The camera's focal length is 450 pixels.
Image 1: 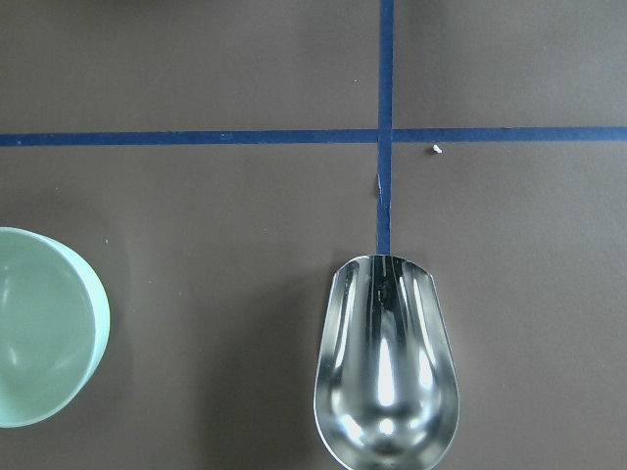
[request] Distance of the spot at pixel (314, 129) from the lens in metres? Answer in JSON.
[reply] {"answer_m": 0.344}
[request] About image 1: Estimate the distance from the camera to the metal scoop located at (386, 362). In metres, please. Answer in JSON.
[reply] {"answer_m": 0.318}
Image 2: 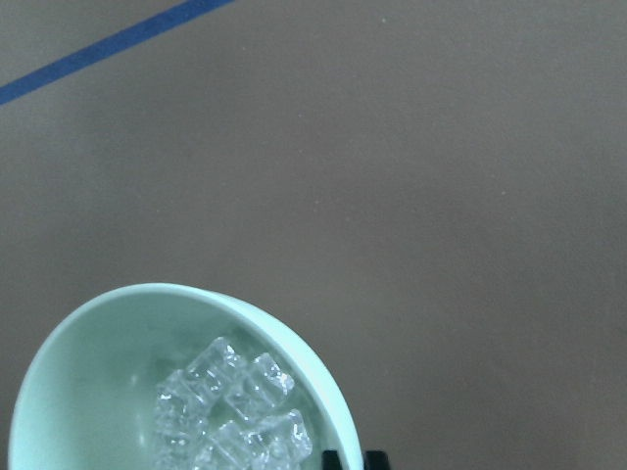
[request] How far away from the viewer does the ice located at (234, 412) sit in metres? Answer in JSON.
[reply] {"answer_m": 0.190}
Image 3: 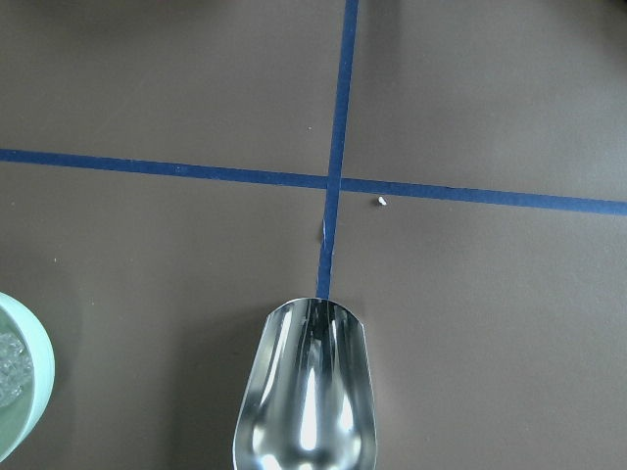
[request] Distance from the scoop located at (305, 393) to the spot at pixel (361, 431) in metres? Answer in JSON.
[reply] {"answer_m": 0.047}
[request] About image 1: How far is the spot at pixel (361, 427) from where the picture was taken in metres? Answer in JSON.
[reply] {"answer_m": 0.315}
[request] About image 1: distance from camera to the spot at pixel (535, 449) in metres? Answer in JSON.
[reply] {"answer_m": 0.338}
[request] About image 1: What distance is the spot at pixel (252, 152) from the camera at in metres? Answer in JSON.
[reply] {"answer_m": 0.348}
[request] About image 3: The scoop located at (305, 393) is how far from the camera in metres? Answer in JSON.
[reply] {"answer_m": 0.323}
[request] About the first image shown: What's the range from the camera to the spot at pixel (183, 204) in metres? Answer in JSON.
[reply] {"answer_m": 0.352}
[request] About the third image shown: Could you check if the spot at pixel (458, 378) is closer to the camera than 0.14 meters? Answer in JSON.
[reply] {"answer": false}
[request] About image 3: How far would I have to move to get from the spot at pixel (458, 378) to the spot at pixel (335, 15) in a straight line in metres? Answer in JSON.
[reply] {"answer_m": 0.296}
